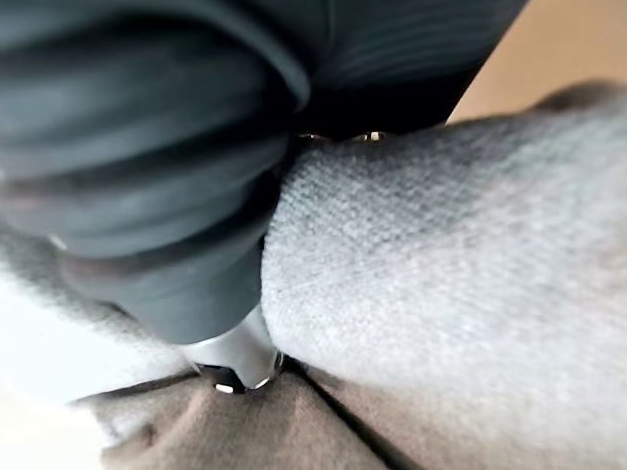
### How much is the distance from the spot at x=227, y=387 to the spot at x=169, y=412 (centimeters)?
1.9cm.

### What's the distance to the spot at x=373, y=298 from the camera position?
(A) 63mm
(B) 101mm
A

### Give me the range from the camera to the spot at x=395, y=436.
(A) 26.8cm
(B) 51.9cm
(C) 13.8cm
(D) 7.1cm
D

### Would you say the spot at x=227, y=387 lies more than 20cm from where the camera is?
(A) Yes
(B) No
B

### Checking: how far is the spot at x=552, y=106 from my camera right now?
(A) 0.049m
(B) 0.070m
A

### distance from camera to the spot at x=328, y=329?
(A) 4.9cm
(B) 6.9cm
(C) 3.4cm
B

